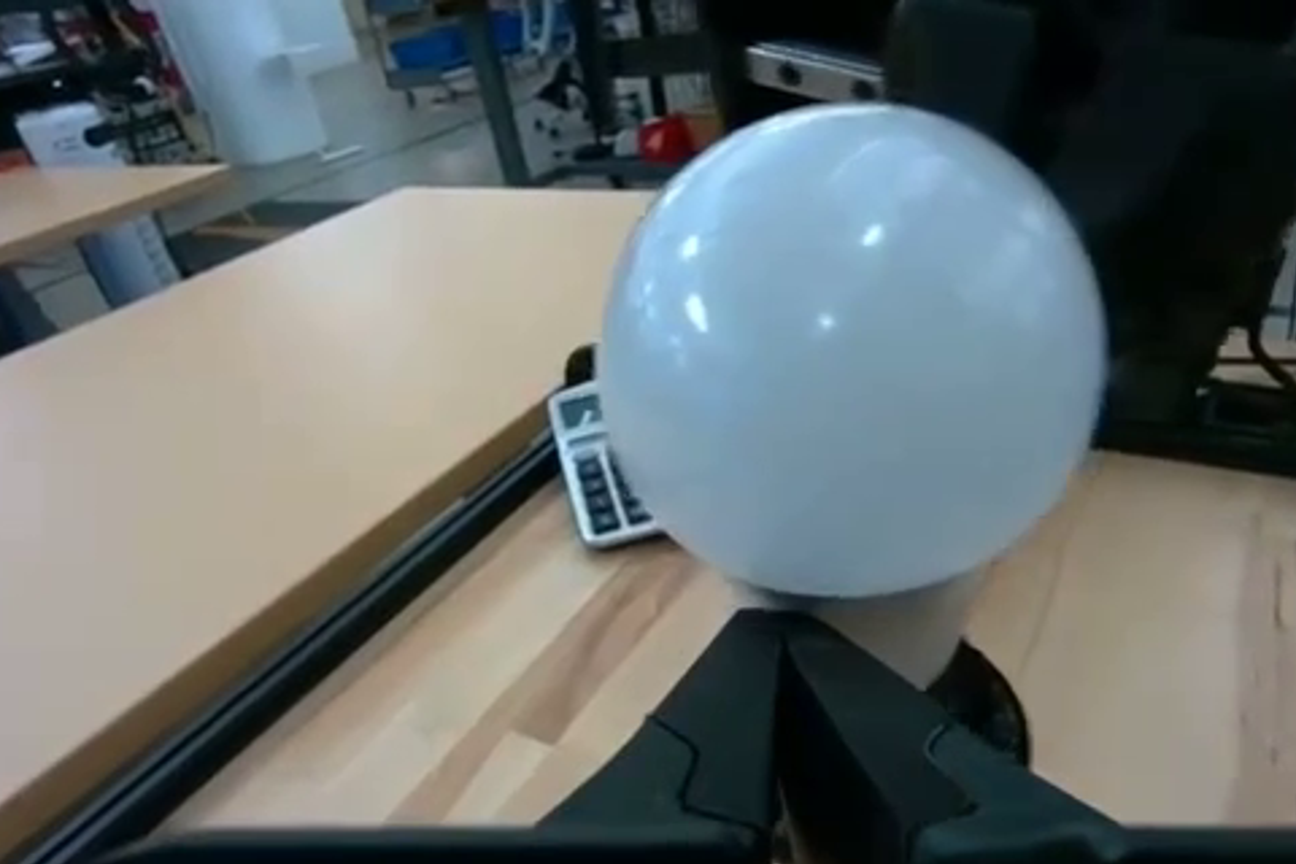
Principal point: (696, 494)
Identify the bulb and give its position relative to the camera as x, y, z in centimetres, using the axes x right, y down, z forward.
(1.6, -1.4, 8.7)
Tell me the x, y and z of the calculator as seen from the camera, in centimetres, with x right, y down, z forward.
(-5.1, 1.9, 54.8)
